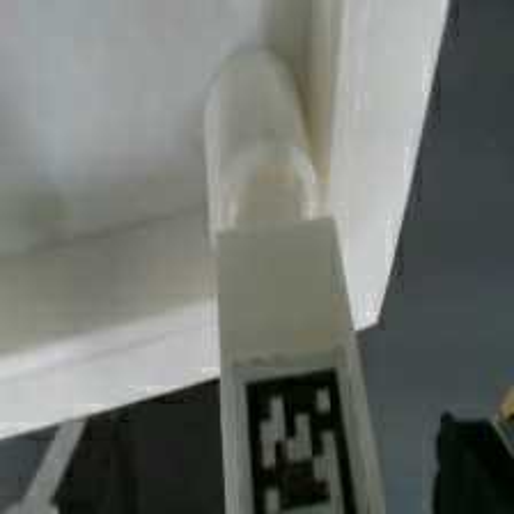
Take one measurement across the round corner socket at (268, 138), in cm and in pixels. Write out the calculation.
True size ~ 2.9 cm
Edge pixels: (208, 152), (304, 130)
Size in pixels = sqrt((304 - 208)**2 + (152 - 130)**2) = 98 px
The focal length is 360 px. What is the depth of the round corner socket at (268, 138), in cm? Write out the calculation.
Distance = focal length * true size / size in pixels = 360 * 2.9 / 98 = 10.7 cm
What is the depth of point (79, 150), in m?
0.121
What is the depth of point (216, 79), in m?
0.117
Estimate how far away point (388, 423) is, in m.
0.266
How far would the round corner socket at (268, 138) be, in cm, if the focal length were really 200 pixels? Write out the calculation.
Distance = focal length * true size / size in pixels = 200 * 2.9 / 98 = 5.9 cm
